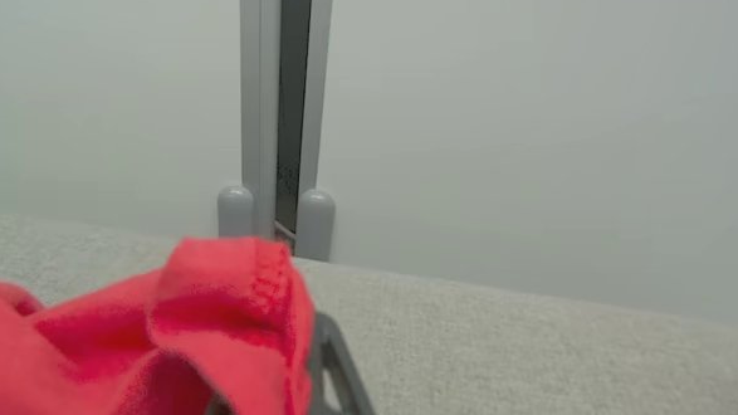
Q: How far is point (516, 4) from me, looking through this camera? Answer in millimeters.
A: That's 581 mm.
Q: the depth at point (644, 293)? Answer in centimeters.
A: 68.8 cm or so.
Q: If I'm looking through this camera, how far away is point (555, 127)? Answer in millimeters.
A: Roughly 622 mm from the viewpoint.
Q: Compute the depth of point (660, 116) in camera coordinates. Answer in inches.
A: Around 24.0 in.
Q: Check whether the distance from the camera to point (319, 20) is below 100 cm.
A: Yes.
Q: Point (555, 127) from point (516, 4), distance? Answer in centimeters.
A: Roughly 11.6 cm in a straight line.
